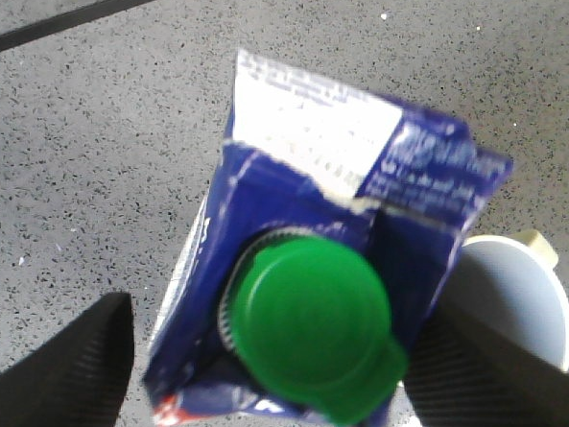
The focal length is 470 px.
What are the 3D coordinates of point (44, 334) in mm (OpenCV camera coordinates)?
(-134, 68, 266)

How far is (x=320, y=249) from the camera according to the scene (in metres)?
0.10

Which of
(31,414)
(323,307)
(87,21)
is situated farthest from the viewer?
(87,21)

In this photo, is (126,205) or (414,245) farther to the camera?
(126,205)

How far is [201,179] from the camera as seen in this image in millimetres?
306

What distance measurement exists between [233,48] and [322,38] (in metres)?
0.07

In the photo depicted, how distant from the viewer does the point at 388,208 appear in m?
0.10

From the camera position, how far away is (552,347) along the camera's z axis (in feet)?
0.82

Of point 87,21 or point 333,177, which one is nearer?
point 333,177

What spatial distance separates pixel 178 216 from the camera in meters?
0.30

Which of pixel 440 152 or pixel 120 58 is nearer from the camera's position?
pixel 440 152

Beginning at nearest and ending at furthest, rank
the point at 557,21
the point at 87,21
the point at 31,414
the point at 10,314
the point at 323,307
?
the point at 31,414
the point at 323,307
the point at 10,314
the point at 87,21
the point at 557,21

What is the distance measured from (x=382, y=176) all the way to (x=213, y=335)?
0.05m

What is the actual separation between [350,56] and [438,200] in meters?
0.28

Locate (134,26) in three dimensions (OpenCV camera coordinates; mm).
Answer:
(-100, -126, 312)

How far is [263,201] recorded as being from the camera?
9.9cm

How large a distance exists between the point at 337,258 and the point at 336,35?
0.968 ft

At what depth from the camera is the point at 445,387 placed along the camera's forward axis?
0.09 meters

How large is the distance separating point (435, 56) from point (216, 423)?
304 millimetres

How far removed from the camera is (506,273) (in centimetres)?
26.2

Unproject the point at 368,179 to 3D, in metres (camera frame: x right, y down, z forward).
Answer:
(0.018, -0.007, 0.103)

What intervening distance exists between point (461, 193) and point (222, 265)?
0.05 metres

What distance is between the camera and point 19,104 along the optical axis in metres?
0.28
